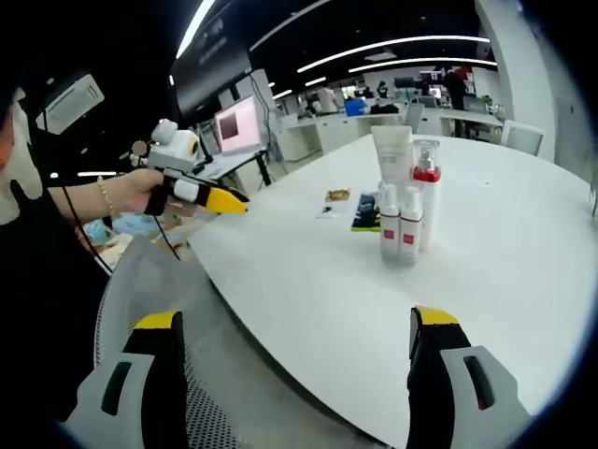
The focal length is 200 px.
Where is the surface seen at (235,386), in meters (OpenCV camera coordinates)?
(-0.080, 0.215, 0.191)

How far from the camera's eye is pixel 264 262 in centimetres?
37.1

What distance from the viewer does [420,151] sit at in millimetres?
205

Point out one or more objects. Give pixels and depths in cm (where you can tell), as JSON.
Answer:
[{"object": "tall white tube", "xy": [391, 159], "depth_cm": 24.0}, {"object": "clear pump bottle", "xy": [425, 192]}]

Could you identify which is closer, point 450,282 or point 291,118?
point 450,282

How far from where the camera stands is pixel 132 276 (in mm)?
203

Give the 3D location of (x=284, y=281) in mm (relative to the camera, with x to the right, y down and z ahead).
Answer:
(-19, 90, 315)

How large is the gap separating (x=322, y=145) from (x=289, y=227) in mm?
2934

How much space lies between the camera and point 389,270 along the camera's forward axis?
0.26 m

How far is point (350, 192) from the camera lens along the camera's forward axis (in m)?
0.51

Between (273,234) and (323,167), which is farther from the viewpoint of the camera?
(323,167)

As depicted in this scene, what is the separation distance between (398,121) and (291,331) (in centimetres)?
278.9

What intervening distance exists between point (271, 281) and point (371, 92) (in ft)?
19.59

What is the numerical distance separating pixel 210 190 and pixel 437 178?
28.1 cm

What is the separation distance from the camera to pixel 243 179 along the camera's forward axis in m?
2.21

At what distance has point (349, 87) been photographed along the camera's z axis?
14.348 feet

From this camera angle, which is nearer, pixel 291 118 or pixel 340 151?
pixel 340 151

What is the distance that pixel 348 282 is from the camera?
27.2cm
